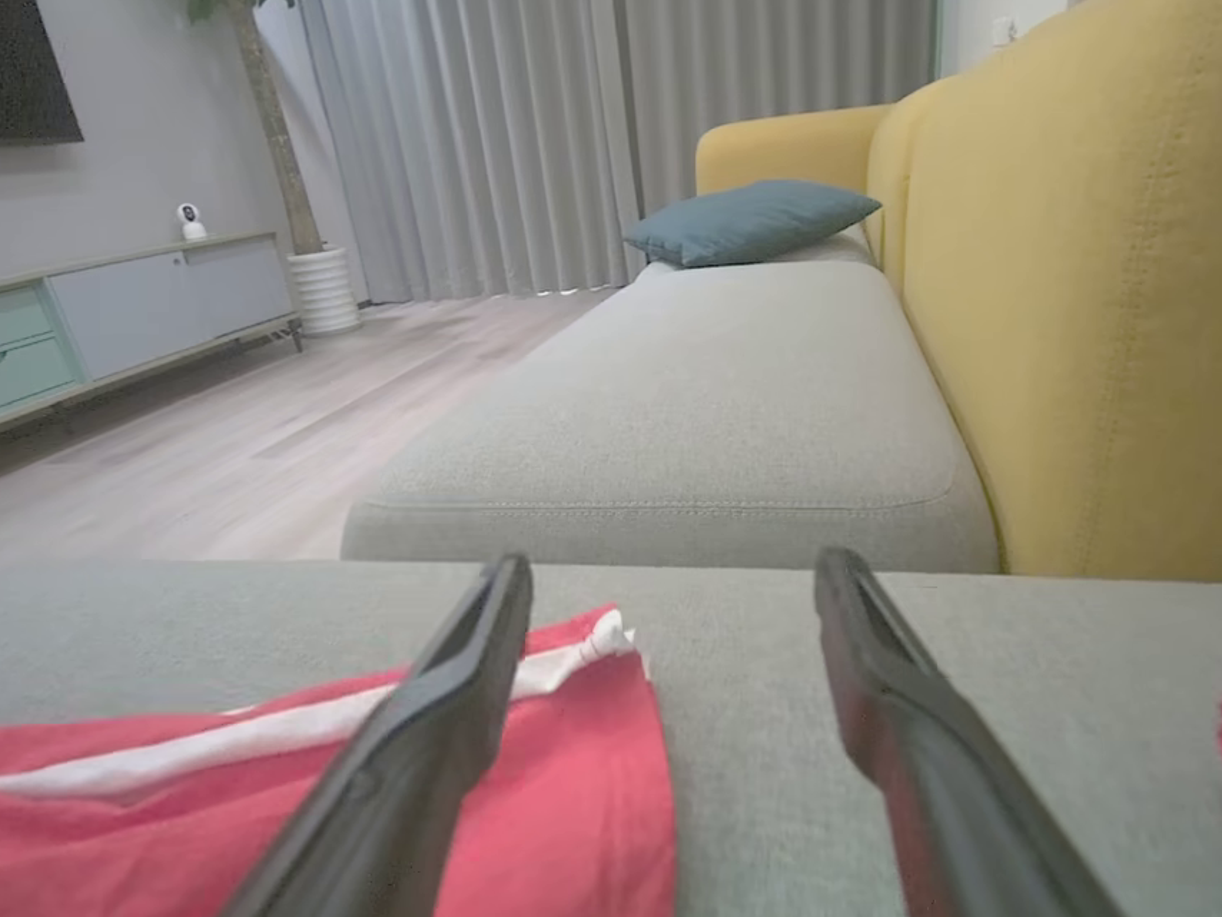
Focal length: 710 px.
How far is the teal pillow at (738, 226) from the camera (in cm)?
163.6
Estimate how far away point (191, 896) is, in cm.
17.0
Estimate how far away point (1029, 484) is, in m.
0.499
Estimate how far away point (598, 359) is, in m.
0.837
